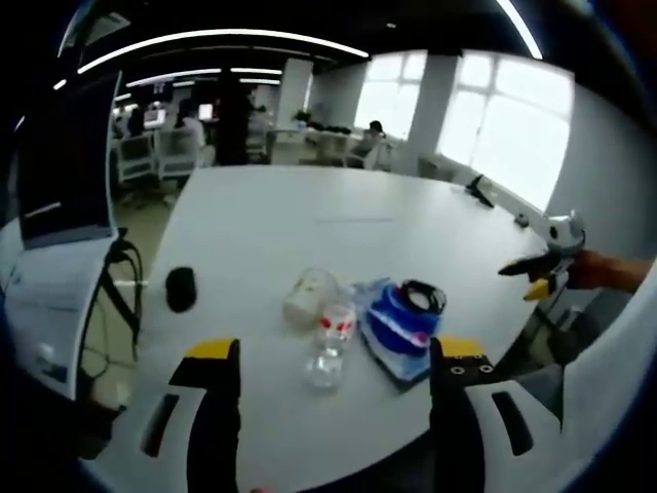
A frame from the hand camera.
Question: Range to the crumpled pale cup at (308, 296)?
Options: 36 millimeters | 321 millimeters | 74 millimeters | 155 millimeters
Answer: 321 millimeters

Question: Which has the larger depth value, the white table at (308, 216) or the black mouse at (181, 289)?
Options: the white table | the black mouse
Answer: the white table

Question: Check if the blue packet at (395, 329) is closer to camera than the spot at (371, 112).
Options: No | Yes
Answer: Yes

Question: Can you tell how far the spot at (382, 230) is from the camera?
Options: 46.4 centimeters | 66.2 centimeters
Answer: 66.2 centimeters

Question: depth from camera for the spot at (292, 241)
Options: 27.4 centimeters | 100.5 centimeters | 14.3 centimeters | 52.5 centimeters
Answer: 52.5 centimeters

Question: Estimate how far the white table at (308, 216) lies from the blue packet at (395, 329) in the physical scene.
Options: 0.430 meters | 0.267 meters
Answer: 0.430 meters

